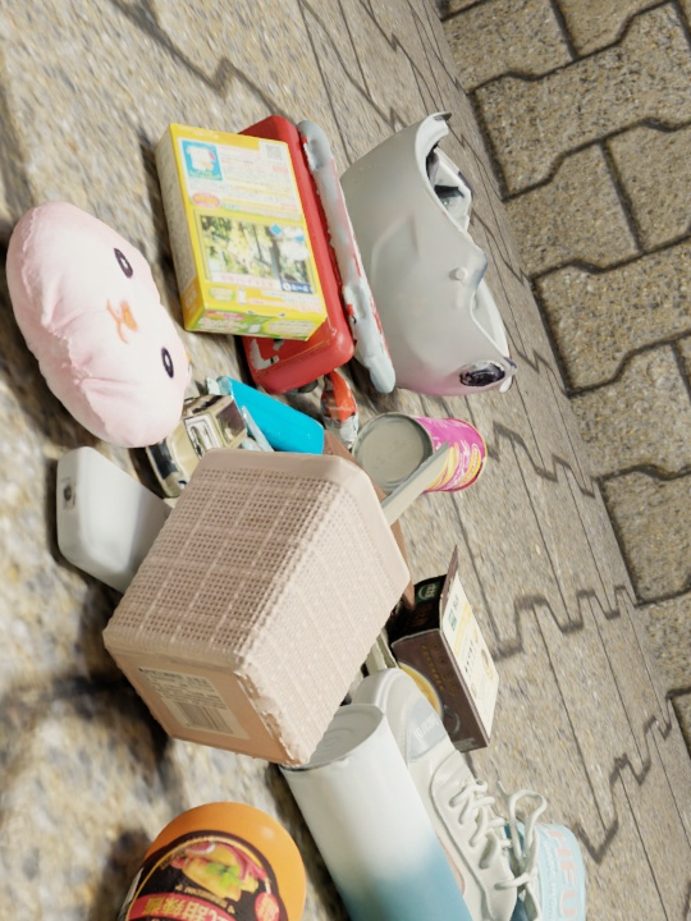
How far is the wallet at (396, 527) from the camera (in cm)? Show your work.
Edges: (327, 428), (414, 598)
True span across the line of sight ≈ 14.2 cm
Apparent span = √((414 − 327)² + (598 − 428)²) = 191 px
Focal length ≈ 1170 px
Distance from the camera = focal length × true span / apparent span = 1170 × 14.2 / 191 = 87.0 cm
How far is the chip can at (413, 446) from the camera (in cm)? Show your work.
Edges: (355, 457), (486, 450)
True span across the line of sight ≈ 11.5 cm
Apparent span = √((486 − 355)² + (457 − 450)²) = 131 px
Distance from the camera = focal length × true span / apparent span = 1170 × 11.5 / 131 = 102.7 cm
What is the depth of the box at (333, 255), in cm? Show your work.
Edges: (283, 116), (286, 393)
True span across the line of sight ≈ 19.6 cm
Apparent span = √((286 − 283)² + (393 − 116)²) = 277 px
Distance from the camera = focal length × true span / apparent span = 1170 × 19.6 / 277 = 82.8 cm
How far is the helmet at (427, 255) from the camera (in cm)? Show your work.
Edges: (393, 134), (463, 394)
True span across the line of sight ≈ 23.7 cm
Apparent span = √((463 − 393)² + (394 − 134)²) = 269 px
Distance from the camera = focal length × true span / apparent span = 1170 × 23.7 / 269 = 103.1 cm
